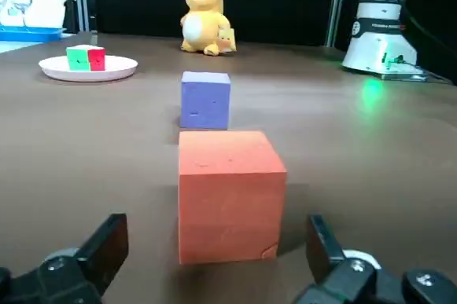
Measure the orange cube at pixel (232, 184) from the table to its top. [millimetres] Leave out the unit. 63
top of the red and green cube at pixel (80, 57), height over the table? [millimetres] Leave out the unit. 55
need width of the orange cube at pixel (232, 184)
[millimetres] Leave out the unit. 60
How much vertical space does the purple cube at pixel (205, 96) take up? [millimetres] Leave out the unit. 61
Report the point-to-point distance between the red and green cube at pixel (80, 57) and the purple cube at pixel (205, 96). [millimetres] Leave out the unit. 346
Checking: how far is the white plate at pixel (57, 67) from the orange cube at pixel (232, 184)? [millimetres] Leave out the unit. 579
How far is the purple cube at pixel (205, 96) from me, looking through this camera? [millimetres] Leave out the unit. 375
